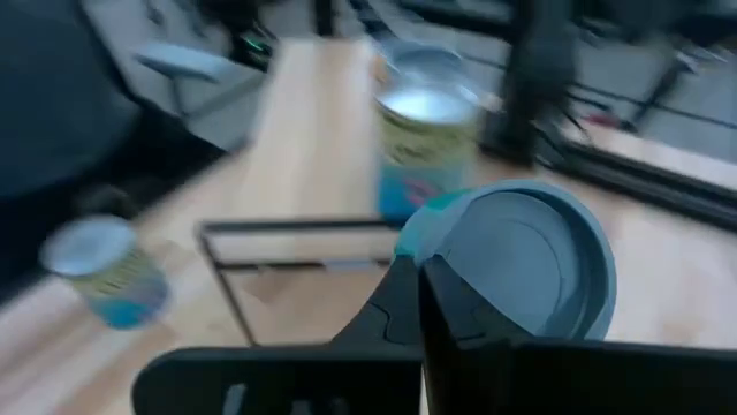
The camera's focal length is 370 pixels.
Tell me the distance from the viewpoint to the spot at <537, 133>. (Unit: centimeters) around 55.5 cm
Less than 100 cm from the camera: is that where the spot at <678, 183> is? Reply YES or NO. YES
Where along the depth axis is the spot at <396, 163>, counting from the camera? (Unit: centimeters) around 23.7 cm
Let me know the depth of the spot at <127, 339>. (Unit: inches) around 14.5 in
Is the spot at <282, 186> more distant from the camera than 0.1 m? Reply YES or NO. YES
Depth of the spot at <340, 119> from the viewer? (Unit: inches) around 15.2 in
